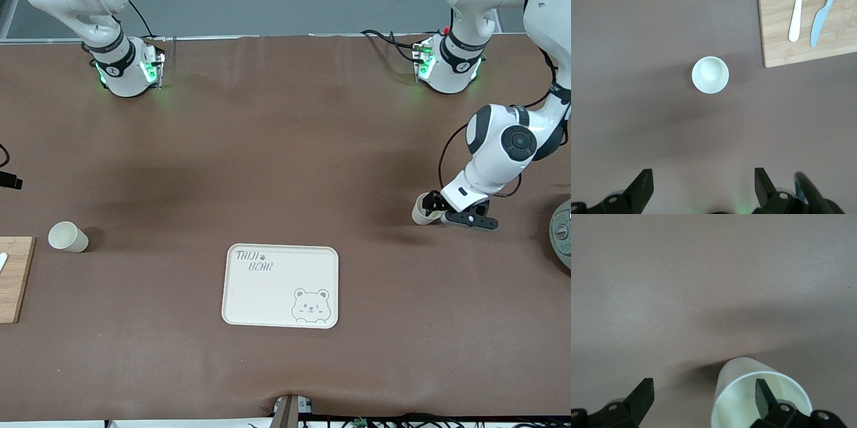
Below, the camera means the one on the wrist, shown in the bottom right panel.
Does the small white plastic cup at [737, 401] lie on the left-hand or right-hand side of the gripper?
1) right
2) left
1) right
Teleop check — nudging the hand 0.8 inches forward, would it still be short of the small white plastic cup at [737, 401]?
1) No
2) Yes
2) Yes
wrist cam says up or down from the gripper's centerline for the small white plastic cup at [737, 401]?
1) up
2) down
2) down
